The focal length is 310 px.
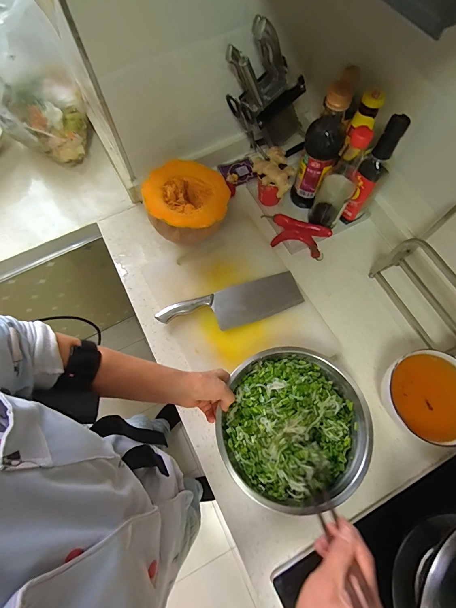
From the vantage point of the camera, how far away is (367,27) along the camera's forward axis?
0.64 metres

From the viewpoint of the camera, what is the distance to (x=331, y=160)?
62.1 cm

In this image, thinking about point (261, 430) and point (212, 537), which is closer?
point (261, 430)

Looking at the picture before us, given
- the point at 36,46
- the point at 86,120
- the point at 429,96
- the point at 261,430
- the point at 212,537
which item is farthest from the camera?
the point at 212,537

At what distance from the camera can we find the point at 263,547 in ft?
1.69

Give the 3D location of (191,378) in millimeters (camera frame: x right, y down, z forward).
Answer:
(-53, 108, 452)

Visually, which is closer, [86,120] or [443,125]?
[443,125]

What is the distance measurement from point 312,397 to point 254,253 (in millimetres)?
329

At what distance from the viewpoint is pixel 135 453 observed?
1.327 feet

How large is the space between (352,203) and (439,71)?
0.24 m

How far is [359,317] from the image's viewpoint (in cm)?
65.0

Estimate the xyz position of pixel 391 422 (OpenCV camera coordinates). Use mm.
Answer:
(308, 223, 584)

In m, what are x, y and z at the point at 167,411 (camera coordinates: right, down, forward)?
(-0.246, 0.441, 1.268)

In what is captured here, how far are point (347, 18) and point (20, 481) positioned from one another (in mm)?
887

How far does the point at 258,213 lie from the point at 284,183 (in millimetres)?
103

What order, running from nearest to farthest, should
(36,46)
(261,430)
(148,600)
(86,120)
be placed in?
(148,600), (261,430), (36,46), (86,120)

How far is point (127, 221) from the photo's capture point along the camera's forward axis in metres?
0.74

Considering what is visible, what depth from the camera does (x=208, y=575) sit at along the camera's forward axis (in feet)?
3.78

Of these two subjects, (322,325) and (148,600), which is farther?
(322,325)

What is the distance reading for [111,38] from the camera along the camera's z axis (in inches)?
19.40

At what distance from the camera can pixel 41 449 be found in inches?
8.80

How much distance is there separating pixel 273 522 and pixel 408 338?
0.43m

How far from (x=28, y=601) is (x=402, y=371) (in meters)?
0.58
